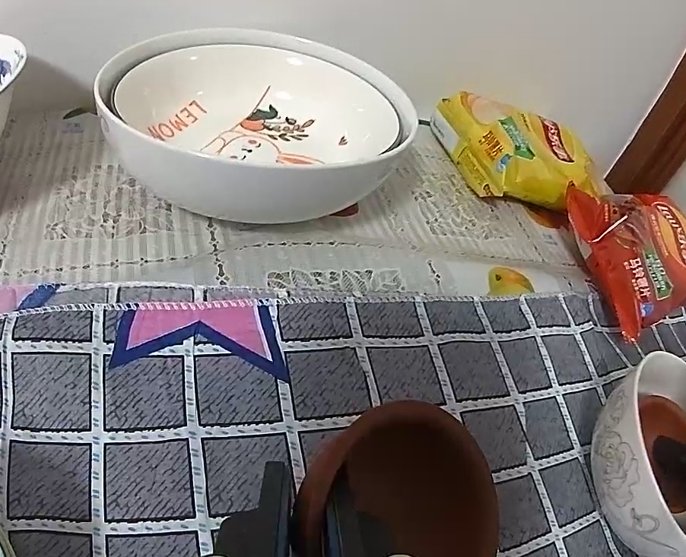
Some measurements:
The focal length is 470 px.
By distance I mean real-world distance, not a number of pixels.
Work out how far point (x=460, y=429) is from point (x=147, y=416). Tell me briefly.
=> Estimated: 12.9 centimetres.
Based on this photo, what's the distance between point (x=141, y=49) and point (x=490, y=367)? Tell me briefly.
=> Straight line: 30.2 centimetres.
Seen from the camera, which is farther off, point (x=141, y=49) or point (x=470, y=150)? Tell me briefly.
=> I'd go with point (x=470, y=150).
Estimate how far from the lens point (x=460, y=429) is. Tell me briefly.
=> 12.5 centimetres or so.
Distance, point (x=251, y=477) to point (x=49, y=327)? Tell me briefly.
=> Just about 11.1 centimetres.
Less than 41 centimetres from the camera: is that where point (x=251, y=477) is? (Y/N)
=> Y
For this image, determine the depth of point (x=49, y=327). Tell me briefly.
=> 17.7 centimetres from the camera.
